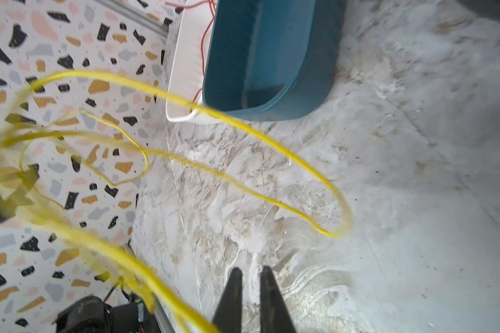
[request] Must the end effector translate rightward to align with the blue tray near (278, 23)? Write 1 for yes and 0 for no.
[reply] 1
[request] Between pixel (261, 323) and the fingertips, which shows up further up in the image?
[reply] the fingertips
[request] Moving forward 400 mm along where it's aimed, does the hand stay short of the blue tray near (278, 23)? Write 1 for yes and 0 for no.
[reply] 0
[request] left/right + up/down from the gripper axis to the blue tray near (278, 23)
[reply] 40 mm to the right / 108 mm up
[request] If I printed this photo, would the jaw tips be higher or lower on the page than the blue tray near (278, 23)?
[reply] lower
